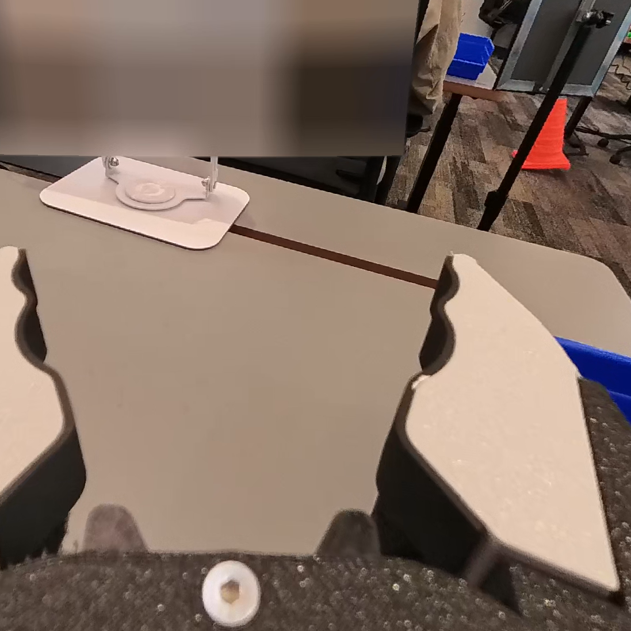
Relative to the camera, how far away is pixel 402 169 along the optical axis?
2.811 meters

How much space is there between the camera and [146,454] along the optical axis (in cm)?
30.0

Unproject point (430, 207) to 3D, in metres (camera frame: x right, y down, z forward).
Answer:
(0.576, -0.572, 2.509)

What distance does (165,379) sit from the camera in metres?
0.349

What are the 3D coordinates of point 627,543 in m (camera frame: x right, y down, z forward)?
(0.038, 0.028, 0.069)

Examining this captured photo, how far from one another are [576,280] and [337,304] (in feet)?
1.060

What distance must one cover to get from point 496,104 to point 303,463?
4890 mm

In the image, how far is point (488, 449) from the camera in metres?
0.077

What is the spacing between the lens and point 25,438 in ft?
0.212

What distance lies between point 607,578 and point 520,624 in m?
0.016

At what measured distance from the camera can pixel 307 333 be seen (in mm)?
428

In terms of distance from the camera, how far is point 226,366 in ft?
1.226

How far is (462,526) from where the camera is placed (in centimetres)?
6.8

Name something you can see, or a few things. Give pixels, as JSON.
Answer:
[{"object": "orange cone", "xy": [543, 139]}]
